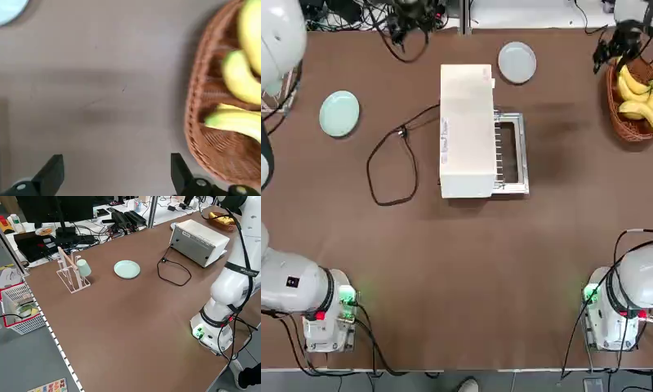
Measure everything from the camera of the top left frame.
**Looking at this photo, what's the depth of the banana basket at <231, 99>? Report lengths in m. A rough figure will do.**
0.33

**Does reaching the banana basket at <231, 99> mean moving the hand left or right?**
right

